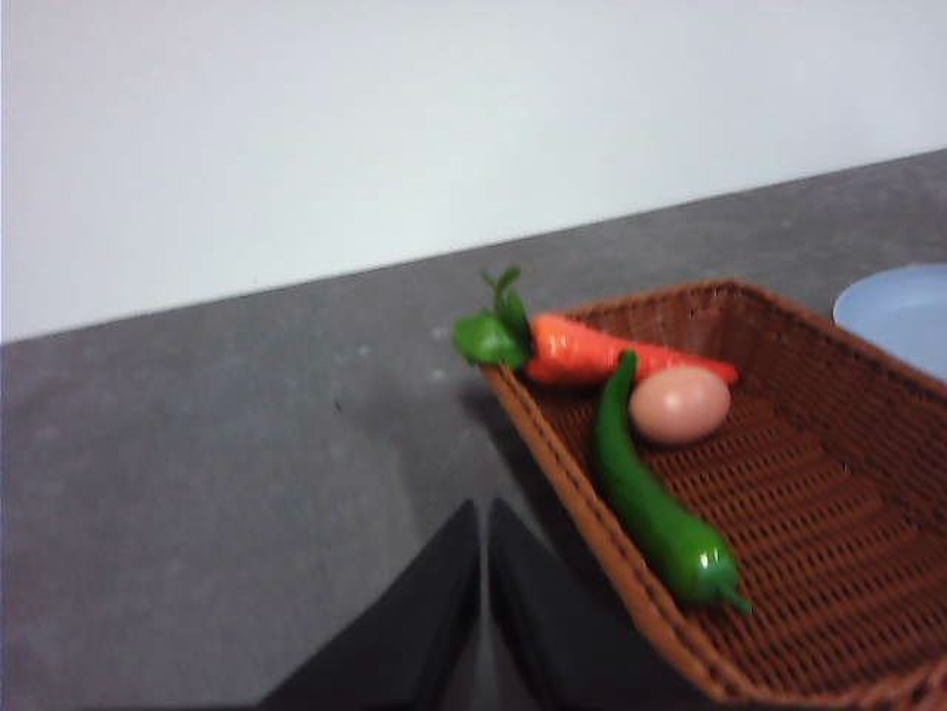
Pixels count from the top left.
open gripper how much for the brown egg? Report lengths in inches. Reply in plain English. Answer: The breadth of the brown egg is about 2.1 inches.
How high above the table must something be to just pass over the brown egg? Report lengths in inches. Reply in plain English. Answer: Measured up from the table, the highest point of the brown egg is at 2.2 inches.
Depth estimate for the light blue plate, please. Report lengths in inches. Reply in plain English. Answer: The range from the camera to the light blue plate is 19.7 inches.
